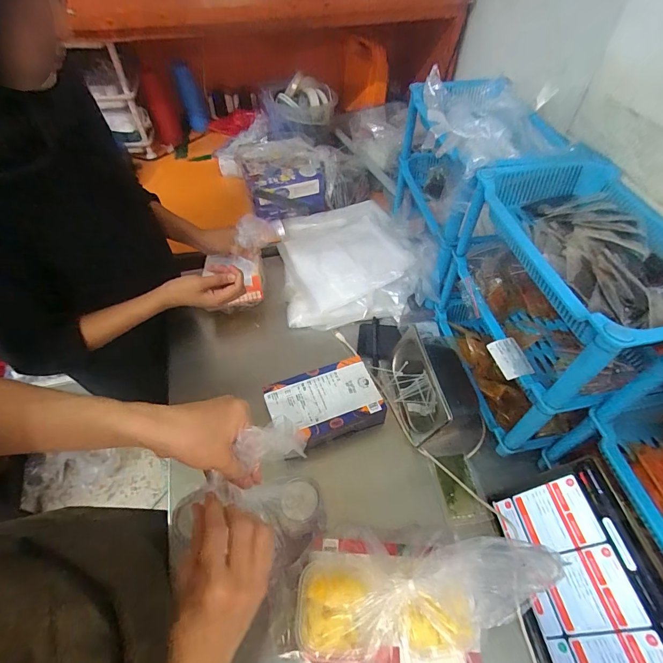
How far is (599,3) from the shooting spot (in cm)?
96.0

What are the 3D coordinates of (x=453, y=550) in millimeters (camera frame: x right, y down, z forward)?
(108, 193, 330)

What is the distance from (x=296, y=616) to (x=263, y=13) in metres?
1.115

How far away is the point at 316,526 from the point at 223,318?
480 millimetres

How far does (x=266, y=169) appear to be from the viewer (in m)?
0.920

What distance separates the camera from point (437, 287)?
700 mm

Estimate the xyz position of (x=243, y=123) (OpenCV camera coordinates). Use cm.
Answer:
(-29.3, -69.6, 125.1)

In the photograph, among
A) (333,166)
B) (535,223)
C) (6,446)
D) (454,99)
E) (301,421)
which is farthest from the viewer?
(333,166)

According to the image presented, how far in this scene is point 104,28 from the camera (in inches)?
30.52

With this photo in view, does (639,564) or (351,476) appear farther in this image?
(351,476)

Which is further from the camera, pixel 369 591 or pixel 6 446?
pixel 369 591

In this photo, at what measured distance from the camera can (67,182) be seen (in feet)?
1.503

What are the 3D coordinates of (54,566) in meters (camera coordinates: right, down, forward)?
(-0.238, 0.202, 0.323)

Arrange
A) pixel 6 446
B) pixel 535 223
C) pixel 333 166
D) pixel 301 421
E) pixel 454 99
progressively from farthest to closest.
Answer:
pixel 333 166, pixel 454 99, pixel 301 421, pixel 535 223, pixel 6 446

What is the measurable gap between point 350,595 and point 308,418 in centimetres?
25.4

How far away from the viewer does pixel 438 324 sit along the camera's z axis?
728mm

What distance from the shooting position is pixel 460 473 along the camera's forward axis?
1.899 ft

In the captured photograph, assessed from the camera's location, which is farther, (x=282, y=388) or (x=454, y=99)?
(x=454, y=99)

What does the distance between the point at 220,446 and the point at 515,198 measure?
0.512 metres

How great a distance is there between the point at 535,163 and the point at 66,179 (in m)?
0.608

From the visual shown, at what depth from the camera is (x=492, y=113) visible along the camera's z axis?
2.062 ft

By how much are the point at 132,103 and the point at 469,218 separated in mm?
1026

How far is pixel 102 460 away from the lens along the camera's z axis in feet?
4.515
